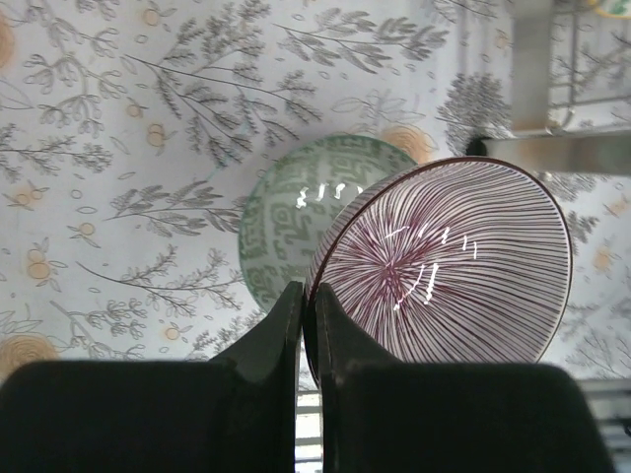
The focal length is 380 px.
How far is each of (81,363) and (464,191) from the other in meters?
0.152

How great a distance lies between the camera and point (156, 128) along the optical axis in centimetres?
23.8

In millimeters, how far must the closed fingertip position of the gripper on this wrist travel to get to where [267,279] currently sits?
72

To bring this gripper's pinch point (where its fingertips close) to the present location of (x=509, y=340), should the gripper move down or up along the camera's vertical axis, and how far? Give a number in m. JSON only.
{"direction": "down", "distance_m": 0.025}

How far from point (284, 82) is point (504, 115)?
15.6 centimetres

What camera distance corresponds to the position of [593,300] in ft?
1.042

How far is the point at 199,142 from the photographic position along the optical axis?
0.244m

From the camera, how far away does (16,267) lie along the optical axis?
0.244 meters

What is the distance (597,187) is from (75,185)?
37.4 centimetres

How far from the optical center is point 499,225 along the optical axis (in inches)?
6.46

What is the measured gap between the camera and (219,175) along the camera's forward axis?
0.250 meters

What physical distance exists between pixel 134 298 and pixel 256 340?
0.672 feet

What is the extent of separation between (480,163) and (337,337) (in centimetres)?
9.1

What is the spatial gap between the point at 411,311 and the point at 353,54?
16.8cm

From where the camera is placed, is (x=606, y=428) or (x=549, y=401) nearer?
(x=549, y=401)

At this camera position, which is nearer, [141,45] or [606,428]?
[141,45]

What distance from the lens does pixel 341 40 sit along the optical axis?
0.243m

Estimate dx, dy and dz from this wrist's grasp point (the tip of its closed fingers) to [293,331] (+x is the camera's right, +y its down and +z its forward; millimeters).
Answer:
(-2, 4, -54)

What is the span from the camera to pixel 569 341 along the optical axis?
323mm

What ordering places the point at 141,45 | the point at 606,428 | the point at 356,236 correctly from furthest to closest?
the point at 606,428, the point at 141,45, the point at 356,236

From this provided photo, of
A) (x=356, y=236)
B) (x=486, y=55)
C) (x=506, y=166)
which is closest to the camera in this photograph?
(x=506, y=166)

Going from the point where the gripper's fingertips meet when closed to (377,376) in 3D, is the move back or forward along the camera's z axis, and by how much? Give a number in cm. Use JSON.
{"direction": "back", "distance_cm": 11.5}

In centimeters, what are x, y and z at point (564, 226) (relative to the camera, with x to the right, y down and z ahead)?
(9.7, -0.6, 15.0)

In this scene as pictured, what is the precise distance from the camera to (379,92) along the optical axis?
9.97 inches

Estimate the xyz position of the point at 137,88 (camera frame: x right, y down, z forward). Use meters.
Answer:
(-0.110, -0.094, 0.232)

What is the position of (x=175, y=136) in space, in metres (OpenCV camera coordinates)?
(-0.090, -0.067, 0.241)
